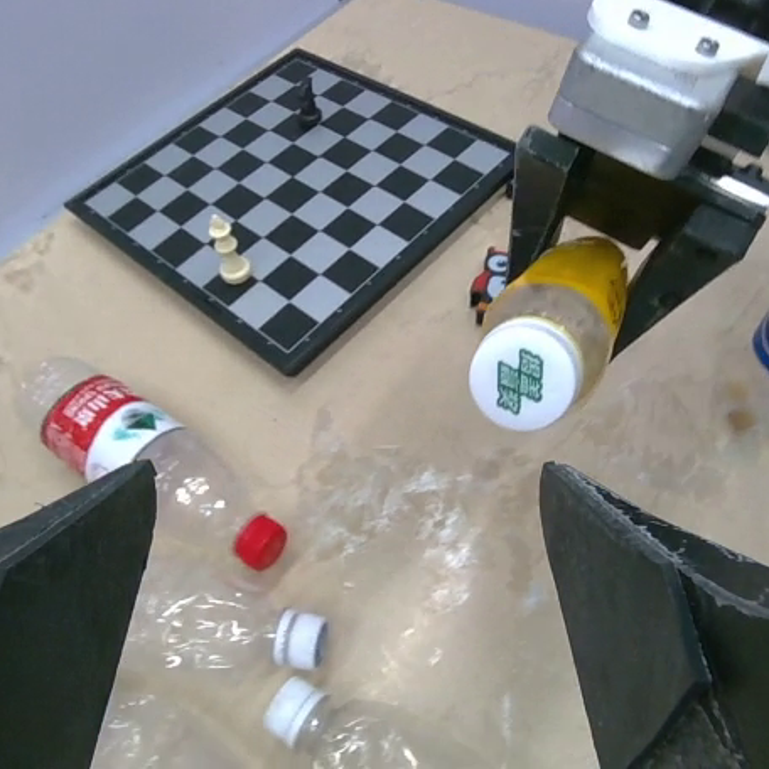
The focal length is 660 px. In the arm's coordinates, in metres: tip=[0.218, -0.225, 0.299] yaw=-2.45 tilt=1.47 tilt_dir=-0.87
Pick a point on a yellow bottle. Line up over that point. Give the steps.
Yellow bottle: pixel (552, 322)
Going straight down, the gripper lands at: (425, 700)
Gap right in the picture: about 0.055 m
Gap up in the picture: about 0.051 m
Picture right, in the arm's axes = (cos(yaw), sin(yaw)) = (cos(-2.45), sin(-2.45)) = (-0.770, -0.638)
Picture up, in the arm's axes = (-sin(yaw), cos(yaw)) = (0.638, -0.770)
Move = gap right * picture right + gap up * picture up = 0.055 * (-0.770, -0.638) + 0.051 * (0.638, -0.770) = (-0.010, -0.074) m
Goal = tip + move = (0.218, -0.225) + (-0.010, -0.074) = (0.208, -0.299) m
Distance to move = sqrt((-0.010)^2 + (-0.074)^2) = 0.075 m
Already lined up (within 0.02 m)? 0.075 >= 0.02, so no
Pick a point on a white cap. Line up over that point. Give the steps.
White cap: pixel (530, 397)
Going straight down, the gripper lands at: (425, 700)
Gap right in the picture: about 0.047 m
Gap up in the picture: about 0.030 m
Picture right, in the arm's axes = (cos(yaw), sin(yaw)) = (cos(-2.45), sin(-2.45)) = (-0.770, -0.638)
Picture up, in the arm's axes = (-sin(yaw), cos(yaw)) = (0.638, -0.770)
Move = gap right * picture right + gap up * picture up = 0.047 * (-0.770, -0.638) + 0.030 * (0.638, -0.770) = (-0.017, -0.053) m
Goal = tip + move = (0.218, -0.225) + (-0.017, -0.053) = (0.201, -0.278) m
Distance to move = sqrt((-0.017)^2 + (-0.053)^2) = 0.056 m
Already lined up (within 0.02 m)? 0.056 >= 0.02, so no
